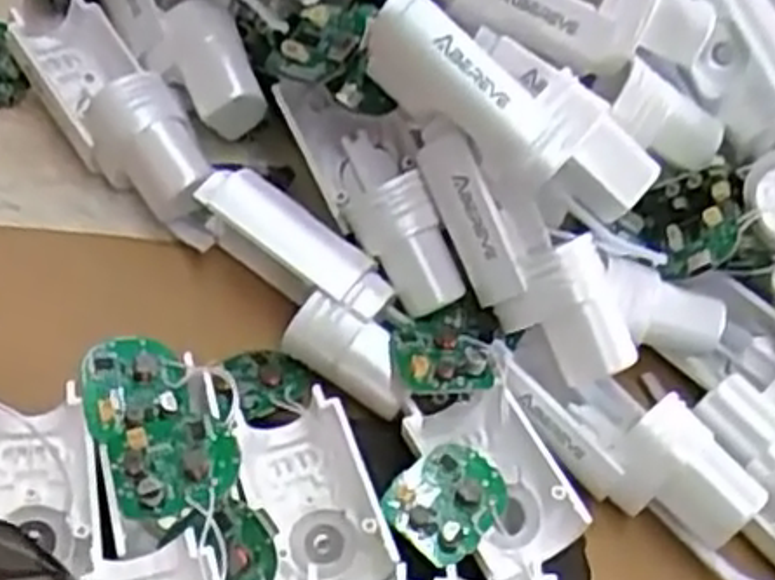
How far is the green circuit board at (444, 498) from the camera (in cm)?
30.3
